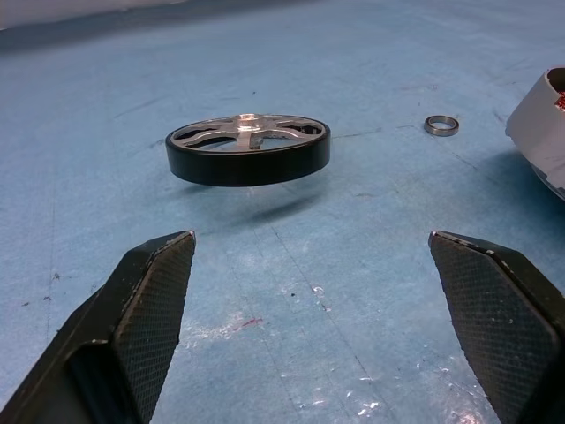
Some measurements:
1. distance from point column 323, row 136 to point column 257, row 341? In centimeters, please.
10.2 centimeters
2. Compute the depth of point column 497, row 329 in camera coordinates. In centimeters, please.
7.2 centimeters
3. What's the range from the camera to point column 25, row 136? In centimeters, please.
26.1 centimeters
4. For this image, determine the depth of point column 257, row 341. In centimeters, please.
13.2 centimeters
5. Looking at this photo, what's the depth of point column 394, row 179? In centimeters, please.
19.9 centimeters
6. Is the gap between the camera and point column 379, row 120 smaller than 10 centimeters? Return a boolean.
false
